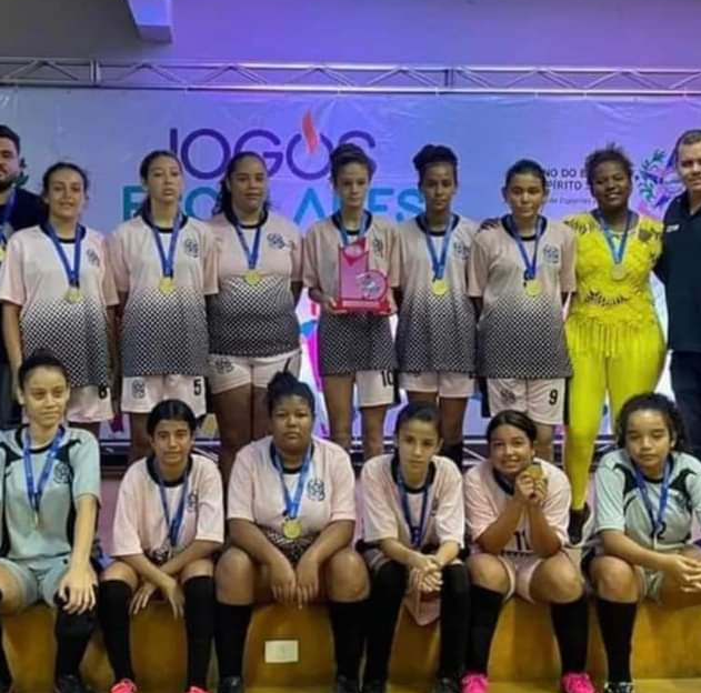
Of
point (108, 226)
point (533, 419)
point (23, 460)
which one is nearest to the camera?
point (23, 460)

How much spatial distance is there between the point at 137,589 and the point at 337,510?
60 centimetres

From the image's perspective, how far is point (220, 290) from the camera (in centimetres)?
334

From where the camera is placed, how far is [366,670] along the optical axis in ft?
9.59

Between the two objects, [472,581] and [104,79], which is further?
[104,79]

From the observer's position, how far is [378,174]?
5119 millimetres

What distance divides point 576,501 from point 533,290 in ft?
2.51

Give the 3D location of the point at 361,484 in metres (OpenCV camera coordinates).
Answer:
(0.03, 0.40, 3.02)

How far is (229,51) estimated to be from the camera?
5.29 m

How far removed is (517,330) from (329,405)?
2.16 feet

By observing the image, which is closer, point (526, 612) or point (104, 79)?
point (526, 612)

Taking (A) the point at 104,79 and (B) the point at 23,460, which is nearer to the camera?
(B) the point at 23,460

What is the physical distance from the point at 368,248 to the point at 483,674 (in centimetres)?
135

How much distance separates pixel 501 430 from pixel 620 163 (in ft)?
3.30

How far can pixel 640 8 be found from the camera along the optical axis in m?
5.48

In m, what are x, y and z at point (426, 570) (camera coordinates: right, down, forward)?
(0.20, 0.60, 2.82)

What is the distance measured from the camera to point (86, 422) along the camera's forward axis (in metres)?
3.19

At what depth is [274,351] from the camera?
3.34 meters

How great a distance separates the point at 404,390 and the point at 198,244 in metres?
0.86

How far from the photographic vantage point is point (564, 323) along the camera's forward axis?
11.3 ft

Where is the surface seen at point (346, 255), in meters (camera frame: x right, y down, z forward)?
(-0.01, -0.30, 3.37)

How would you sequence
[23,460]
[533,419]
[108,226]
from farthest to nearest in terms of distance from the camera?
[108,226] > [533,419] > [23,460]

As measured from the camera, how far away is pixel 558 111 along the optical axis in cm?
520
